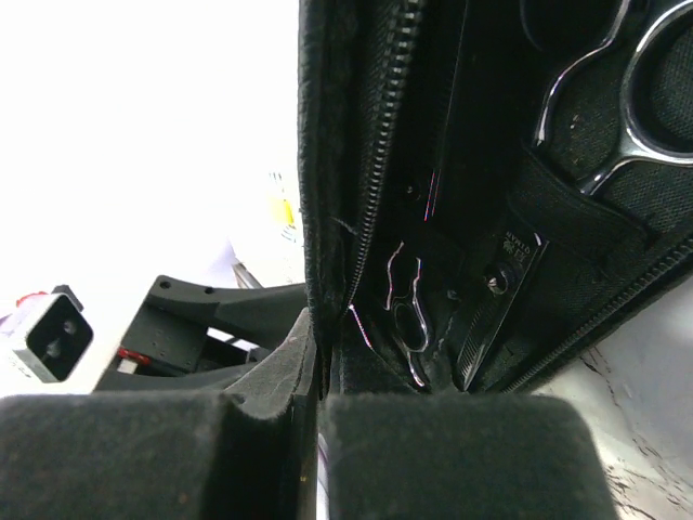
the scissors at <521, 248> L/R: Right.
